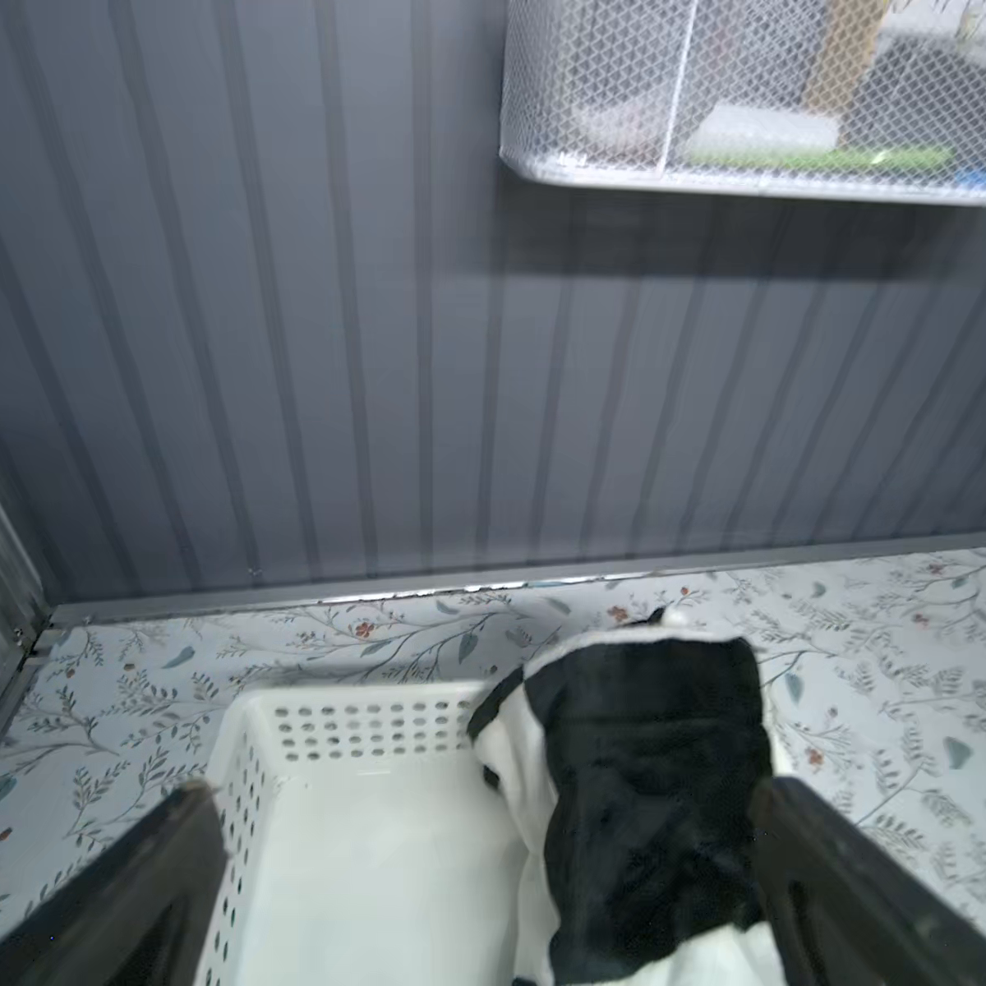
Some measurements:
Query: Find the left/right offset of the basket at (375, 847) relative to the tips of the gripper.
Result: Left by 0.068 metres.
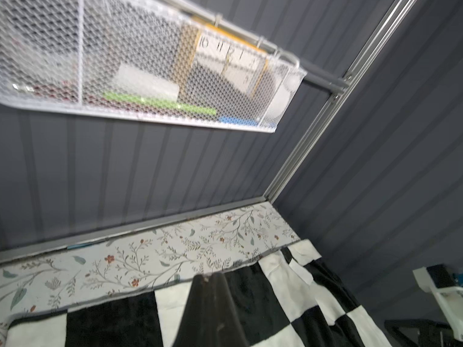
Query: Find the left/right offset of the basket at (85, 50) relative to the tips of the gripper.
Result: Left by 0.112 metres.
